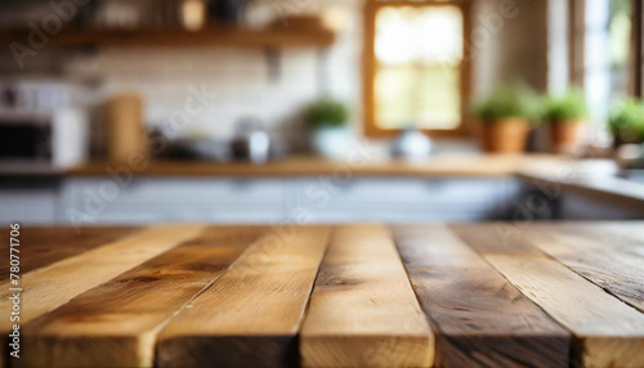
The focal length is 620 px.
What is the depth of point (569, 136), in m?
3.318
